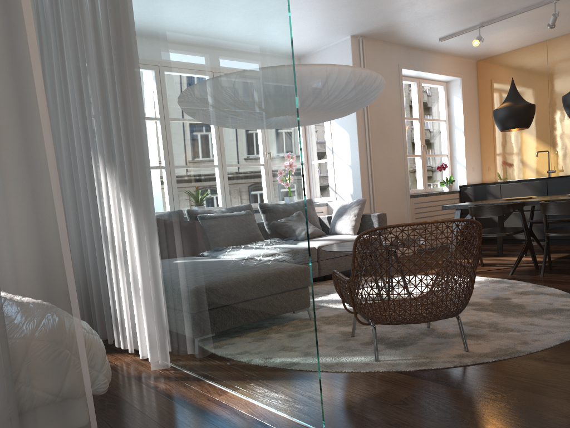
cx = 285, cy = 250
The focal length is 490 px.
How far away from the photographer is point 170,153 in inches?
98.2

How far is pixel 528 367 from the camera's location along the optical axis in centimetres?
231

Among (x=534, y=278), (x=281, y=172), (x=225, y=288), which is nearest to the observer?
(x=281, y=172)

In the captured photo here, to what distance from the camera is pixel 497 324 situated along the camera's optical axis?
9.98 ft

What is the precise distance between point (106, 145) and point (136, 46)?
2.03ft

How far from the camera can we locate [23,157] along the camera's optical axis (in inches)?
46.2

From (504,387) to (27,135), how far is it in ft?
6.58

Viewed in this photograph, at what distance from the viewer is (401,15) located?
17.8ft

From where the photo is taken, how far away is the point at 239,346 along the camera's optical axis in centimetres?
222

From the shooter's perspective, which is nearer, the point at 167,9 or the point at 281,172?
the point at 281,172

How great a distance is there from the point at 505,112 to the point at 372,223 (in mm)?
1770

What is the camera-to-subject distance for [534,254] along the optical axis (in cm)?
477

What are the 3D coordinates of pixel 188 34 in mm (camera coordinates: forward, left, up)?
(2208, 433, 971)

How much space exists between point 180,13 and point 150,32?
33cm

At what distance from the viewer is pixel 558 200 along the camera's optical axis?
4.43 m

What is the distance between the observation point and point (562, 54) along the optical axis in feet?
22.1

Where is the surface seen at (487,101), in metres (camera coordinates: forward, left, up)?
(7.65, -3.14, 2.32)

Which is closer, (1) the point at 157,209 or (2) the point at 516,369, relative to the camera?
(2) the point at 516,369

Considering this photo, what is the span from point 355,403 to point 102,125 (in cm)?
206

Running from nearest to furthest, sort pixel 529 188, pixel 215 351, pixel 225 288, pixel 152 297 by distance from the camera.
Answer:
pixel 225 288 < pixel 215 351 < pixel 152 297 < pixel 529 188

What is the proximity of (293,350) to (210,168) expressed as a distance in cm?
89

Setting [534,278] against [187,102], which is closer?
[187,102]

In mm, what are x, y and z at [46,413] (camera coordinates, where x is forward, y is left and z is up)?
(1216, 589, -400)
